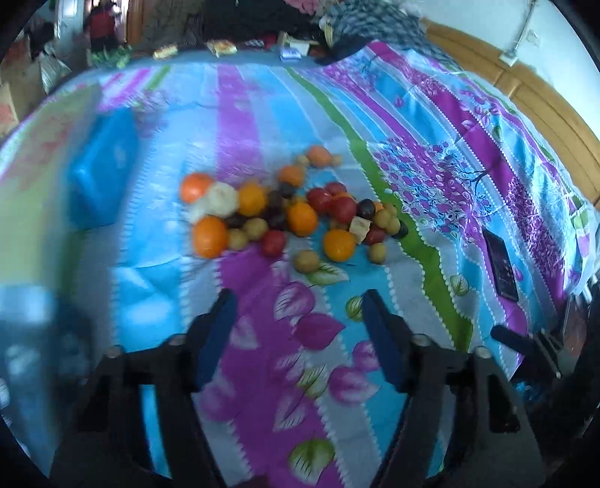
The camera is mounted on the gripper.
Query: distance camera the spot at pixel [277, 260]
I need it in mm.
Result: Around 236 millimetres.
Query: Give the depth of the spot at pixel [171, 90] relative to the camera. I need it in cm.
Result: Around 42.9 centimetres.
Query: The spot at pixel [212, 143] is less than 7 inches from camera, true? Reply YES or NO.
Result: NO.
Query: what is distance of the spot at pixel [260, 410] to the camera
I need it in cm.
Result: Around 14.7 centimetres.
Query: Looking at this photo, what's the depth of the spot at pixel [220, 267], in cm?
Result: Around 22.1 centimetres.
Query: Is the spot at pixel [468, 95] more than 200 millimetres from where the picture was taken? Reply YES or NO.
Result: YES.
